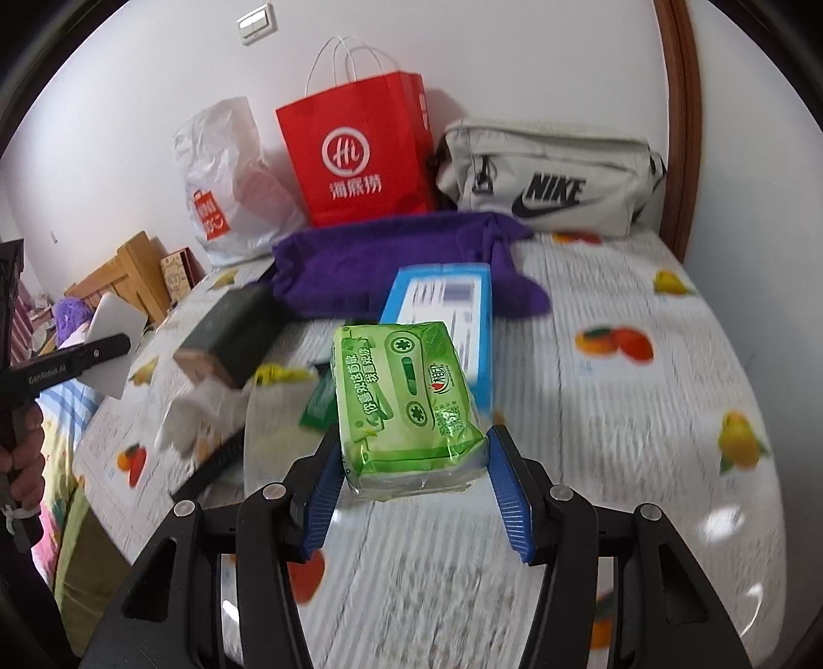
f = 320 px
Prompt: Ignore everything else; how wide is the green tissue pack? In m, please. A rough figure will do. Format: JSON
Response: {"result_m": 0.05}

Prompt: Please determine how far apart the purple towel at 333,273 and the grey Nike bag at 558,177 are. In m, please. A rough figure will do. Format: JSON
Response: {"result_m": 0.36}

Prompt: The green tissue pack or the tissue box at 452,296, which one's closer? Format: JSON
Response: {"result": "green tissue pack"}

